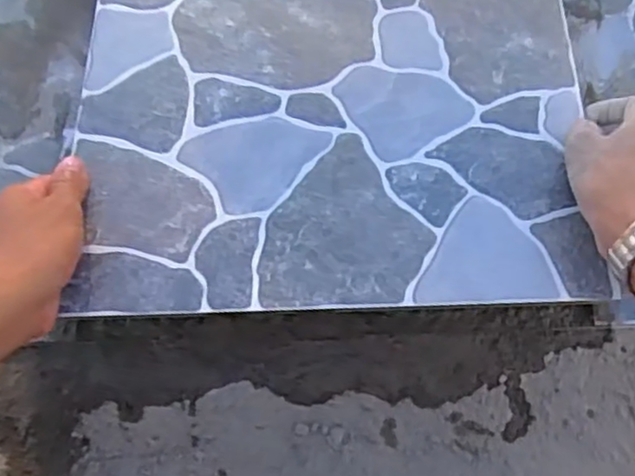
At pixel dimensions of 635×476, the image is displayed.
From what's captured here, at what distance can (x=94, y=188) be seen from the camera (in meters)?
0.531

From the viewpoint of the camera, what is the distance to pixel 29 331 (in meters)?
0.452

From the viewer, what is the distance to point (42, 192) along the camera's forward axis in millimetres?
504

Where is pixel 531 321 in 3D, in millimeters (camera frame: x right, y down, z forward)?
(170, 66, 529)

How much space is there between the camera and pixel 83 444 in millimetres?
543

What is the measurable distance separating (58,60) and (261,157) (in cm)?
23.0

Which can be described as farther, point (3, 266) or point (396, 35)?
point (396, 35)

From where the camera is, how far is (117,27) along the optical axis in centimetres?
60.4

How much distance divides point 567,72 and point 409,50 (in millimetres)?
131

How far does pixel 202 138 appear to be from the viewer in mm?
546

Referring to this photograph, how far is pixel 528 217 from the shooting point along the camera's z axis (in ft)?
1.617

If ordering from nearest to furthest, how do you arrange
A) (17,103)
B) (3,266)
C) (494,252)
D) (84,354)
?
1. (3,266)
2. (494,252)
3. (84,354)
4. (17,103)

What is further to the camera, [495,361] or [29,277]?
[495,361]

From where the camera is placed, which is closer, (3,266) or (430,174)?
(3,266)

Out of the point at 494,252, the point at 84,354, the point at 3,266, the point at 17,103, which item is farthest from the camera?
the point at 17,103

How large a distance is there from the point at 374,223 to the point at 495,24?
8.42 inches

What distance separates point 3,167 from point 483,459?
467 millimetres

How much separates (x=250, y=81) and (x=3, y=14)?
0.839 feet

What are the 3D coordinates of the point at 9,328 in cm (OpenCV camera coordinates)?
(-18.9, 5.6, 43.5)

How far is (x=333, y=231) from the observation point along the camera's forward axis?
0.501 metres

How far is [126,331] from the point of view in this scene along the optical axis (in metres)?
0.551

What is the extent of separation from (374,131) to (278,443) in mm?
255

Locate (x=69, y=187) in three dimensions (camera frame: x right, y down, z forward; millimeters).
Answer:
(-178, -36, 510)
